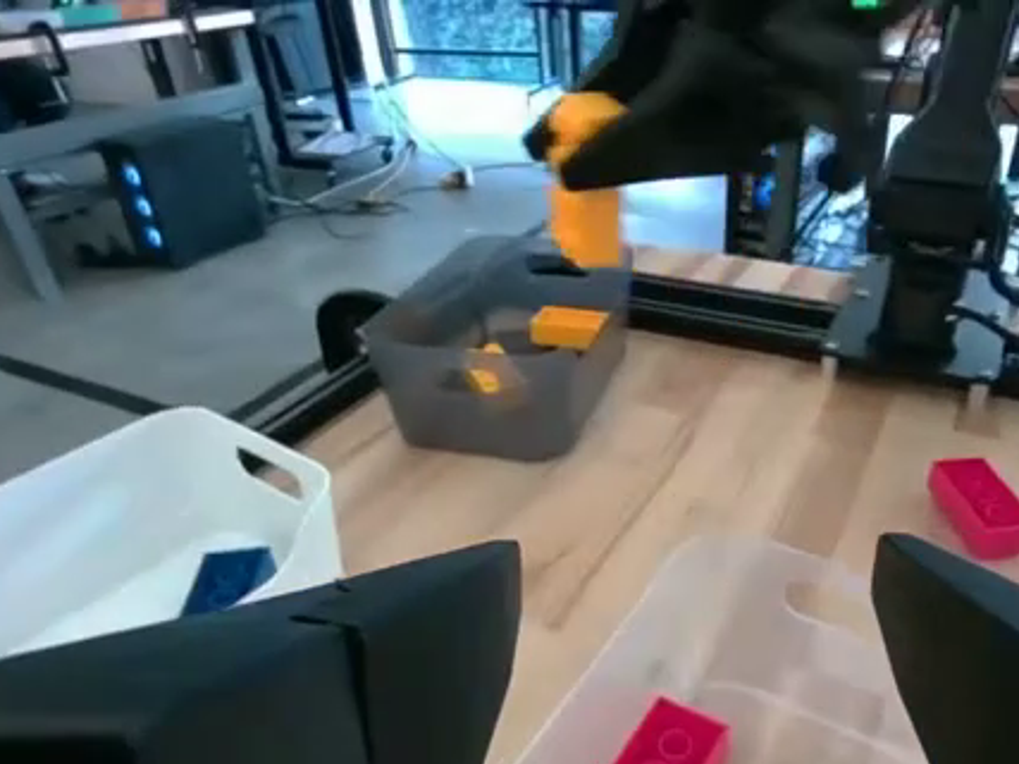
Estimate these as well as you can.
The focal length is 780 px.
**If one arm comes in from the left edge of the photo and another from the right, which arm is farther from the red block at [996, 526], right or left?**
left

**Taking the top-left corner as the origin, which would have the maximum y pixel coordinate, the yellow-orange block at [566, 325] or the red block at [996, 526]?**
the red block

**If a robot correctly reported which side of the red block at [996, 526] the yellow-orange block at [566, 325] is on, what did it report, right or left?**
left

